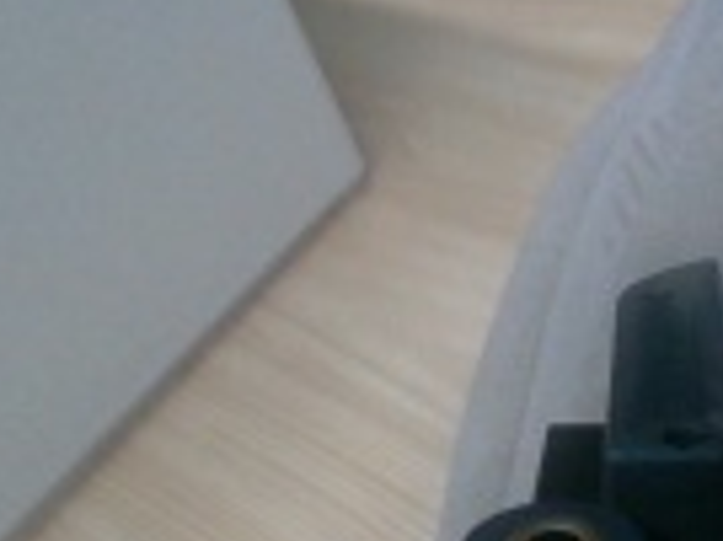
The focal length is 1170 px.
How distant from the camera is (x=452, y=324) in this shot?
0.981ft

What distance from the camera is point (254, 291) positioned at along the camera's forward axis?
1.078 feet

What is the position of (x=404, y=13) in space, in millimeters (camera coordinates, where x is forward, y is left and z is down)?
(403, -16, -86)

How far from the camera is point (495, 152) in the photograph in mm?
340

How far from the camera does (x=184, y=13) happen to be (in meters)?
0.29

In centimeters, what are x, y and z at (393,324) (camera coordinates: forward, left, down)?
(30.6, -0.9, 1.4)

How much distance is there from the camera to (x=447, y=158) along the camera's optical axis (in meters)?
0.34

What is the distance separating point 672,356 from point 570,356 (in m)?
0.03

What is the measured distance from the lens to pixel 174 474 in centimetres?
29.6

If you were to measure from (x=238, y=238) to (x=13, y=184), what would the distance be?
2.49 inches

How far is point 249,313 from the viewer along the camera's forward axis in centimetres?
32.7

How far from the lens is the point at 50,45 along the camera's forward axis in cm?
26.7

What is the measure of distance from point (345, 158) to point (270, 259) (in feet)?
0.12

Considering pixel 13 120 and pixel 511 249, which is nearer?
pixel 13 120

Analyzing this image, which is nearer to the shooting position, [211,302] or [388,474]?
[388,474]

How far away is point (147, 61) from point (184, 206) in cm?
3.7

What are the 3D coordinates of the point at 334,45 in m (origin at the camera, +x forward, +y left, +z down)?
(0.402, 0.007, -0.074)

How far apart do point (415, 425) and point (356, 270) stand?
5.9 cm

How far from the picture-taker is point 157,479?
0.974 feet

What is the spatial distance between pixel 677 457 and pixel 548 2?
330mm
